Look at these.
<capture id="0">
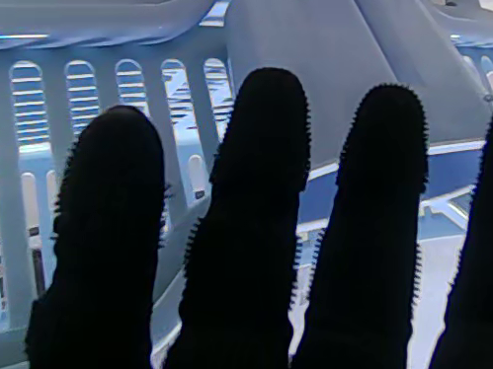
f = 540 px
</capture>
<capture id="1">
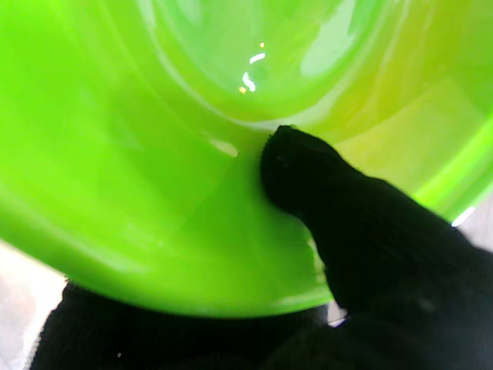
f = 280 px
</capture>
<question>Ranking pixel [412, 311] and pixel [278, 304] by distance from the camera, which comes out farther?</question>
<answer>pixel [278, 304]</answer>
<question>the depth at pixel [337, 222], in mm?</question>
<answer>~68 millimetres</answer>
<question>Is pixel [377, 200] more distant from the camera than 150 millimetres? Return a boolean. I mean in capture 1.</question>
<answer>false</answer>
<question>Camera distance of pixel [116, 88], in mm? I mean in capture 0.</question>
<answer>~243 millimetres</answer>
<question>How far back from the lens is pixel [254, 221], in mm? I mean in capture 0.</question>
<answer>~96 millimetres</answer>
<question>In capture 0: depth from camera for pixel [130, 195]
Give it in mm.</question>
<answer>~92 millimetres</answer>
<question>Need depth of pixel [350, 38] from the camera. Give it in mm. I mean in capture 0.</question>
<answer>~218 millimetres</answer>
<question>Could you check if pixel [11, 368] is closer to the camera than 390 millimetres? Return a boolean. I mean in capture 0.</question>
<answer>true</answer>
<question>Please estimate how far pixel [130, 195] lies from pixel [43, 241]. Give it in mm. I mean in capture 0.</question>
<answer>~142 millimetres</answer>
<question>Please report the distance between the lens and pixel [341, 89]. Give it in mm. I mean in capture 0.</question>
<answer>~203 millimetres</answer>
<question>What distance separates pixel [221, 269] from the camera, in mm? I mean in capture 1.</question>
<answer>~85 millimetres</answer>
